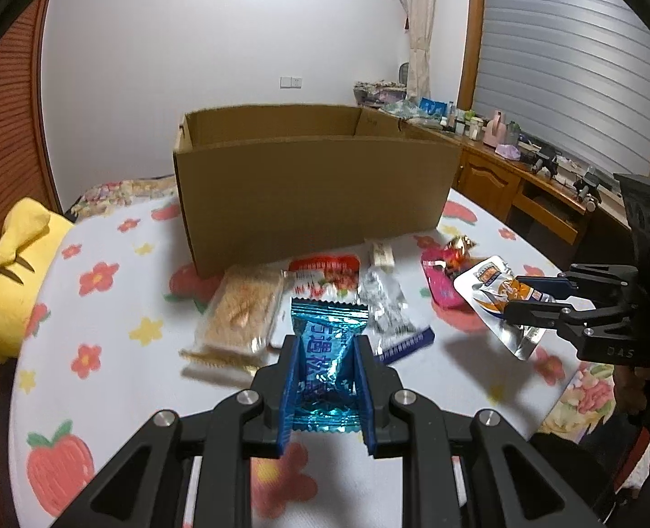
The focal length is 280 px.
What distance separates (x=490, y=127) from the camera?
1.31 metres

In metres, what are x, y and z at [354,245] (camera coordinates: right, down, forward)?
(0.032, -0.021, 0.309)

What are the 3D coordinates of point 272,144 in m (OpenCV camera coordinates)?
(-0.040, -0.091, 0.195)

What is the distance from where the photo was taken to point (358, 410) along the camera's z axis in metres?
0.10

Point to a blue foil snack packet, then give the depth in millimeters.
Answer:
(330, 334), 119 millimeters

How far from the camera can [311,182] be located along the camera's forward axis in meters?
0.23

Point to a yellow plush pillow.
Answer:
(17, 270)

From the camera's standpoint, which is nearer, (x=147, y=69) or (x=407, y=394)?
(x=407, y=394)

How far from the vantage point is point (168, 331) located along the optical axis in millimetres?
194

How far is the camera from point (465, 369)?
191 millimetres

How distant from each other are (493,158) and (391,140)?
50.66 inches

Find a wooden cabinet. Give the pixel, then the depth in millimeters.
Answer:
[503,175], 1136 millimeters

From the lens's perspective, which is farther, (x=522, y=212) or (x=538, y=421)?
(x=522, y=212)

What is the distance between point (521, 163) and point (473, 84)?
80.9 cm

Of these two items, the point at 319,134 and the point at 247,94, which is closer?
the point at 319,134

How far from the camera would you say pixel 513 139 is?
1.28 m

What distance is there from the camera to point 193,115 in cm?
33.4

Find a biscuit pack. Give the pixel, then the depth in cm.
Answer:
[244, 311], 19.2 cm

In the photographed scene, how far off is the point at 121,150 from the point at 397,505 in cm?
226.2

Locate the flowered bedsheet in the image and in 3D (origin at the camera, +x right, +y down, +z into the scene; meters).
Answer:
(103, 334), at (-0.190, 0.058, 0.177)

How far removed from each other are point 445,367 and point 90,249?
0.41 metres

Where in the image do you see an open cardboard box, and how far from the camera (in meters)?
(312,184), 0.234 meters

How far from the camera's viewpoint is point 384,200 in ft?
0.94
